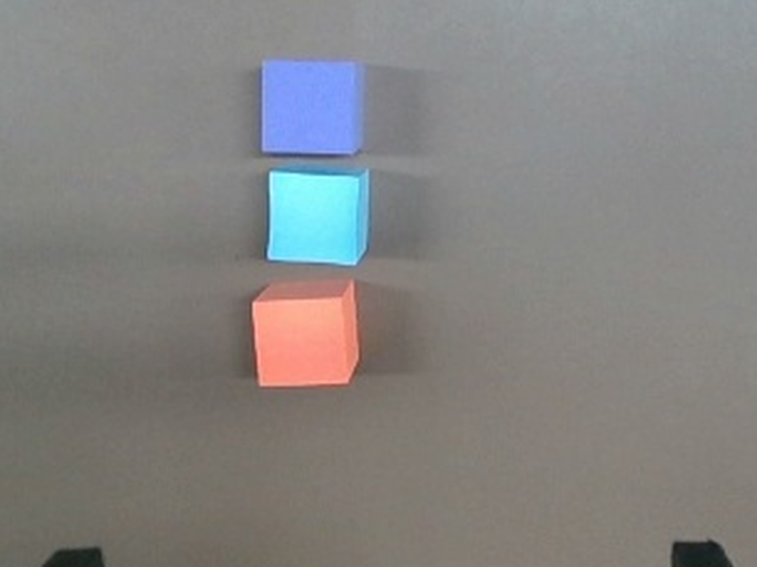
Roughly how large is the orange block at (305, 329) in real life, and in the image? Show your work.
Actual span ≈ 7.0 cm
Opposite edges: (305, 283), (305, 385)
Span in the image = 385 - 283 = 102 px
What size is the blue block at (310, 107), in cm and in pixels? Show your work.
Actual span ≈ 6.5 cm
Opposite edges: (263, 107), (362, 107)
Span in the image = 362 - 263 = 99 px
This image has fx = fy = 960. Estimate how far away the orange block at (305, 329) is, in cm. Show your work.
Distance from the camera = focal length · actual span / span in the image = 960 · 7.0 / 102 = 65.9 cm
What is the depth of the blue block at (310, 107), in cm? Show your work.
Distance from the camera = focal length · actual span / span in the image = 960 · 6.5 / 99 = 63.0 cm
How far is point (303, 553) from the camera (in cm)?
74.7
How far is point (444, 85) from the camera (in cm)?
68.4
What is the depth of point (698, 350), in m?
0.711
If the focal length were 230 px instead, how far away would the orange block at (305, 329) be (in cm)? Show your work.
Distance from the camera = focal length · actual span / span in the image = 230 · 7.0 / 102 = 15.8 cm
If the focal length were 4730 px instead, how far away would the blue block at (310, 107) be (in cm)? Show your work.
Distance from the camera = focal length · actual span / span in the image = 4730 · 6.5 / 99 = 310.6 cm
